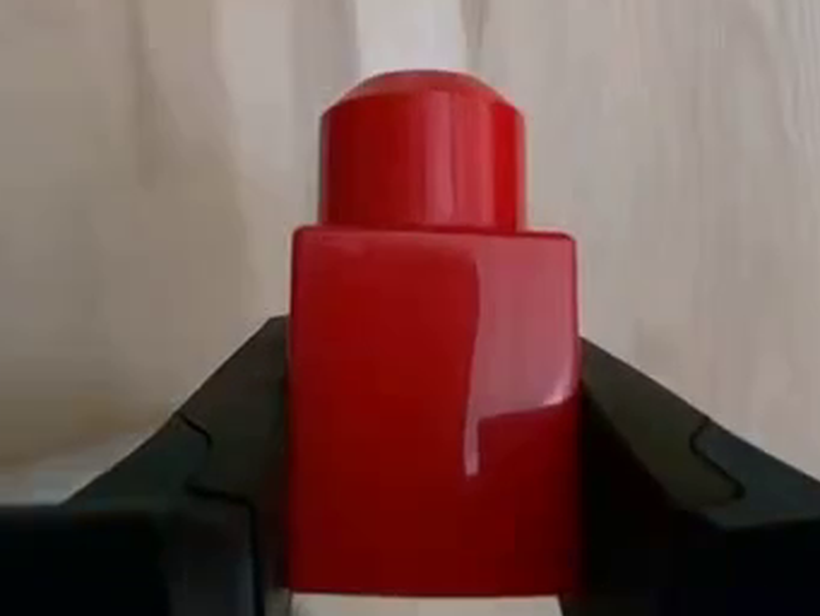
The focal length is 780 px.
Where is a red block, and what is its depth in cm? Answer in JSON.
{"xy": [434, 292], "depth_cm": 7.7}
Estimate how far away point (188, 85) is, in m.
0.25
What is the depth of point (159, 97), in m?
0.25
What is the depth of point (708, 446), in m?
0.07
